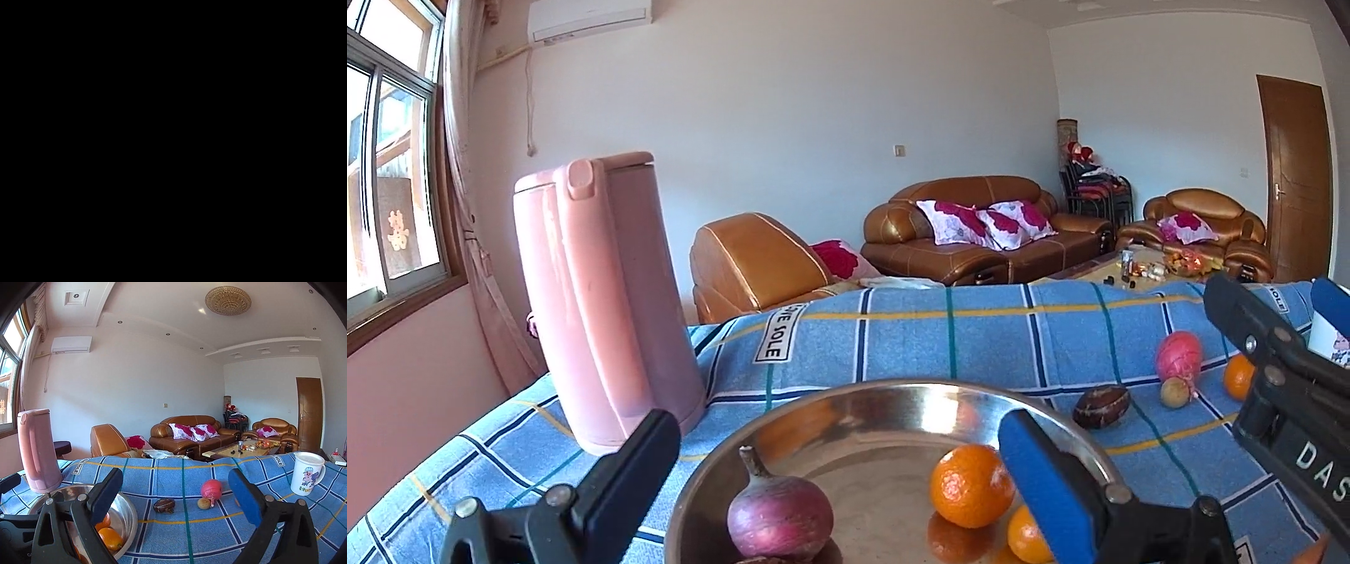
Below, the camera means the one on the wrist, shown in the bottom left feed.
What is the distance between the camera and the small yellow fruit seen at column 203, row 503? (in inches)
9.3 inches.
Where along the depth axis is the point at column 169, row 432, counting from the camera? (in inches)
99.8 inches.
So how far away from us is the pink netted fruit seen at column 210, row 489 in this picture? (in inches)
10.0 inches.
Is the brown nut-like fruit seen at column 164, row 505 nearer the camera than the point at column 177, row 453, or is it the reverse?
The brown nut-like fruit seen at column 164, row 505.
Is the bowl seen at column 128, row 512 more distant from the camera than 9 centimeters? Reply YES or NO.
YES.
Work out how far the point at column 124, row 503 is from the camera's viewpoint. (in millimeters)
214 millimeters.
